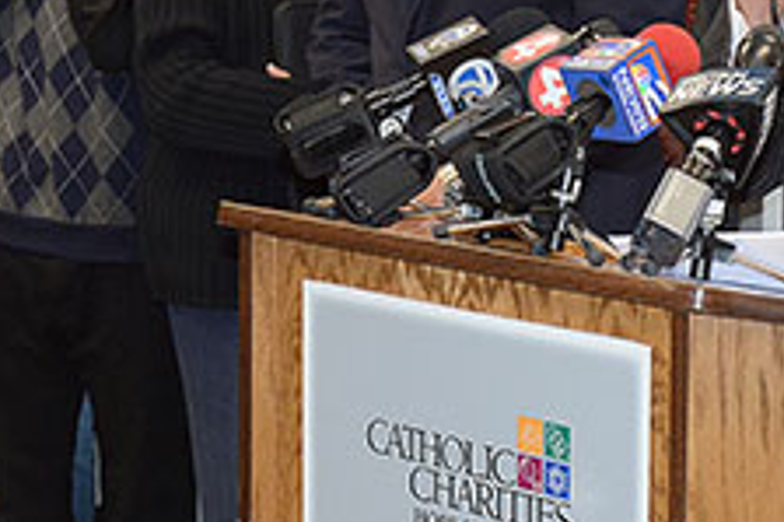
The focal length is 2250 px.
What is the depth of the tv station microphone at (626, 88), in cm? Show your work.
Edges: (534, 109), (688, 32)
Physical size across the line of sight ≈ 16.0 cm
Size in pixels = sqrt((688 - 534)^2 + (109 - 32)^2) = 172 px
Depth = focal length * physical size / size in pixels = 2250 * 16.0 / 172 = 209.3 cm
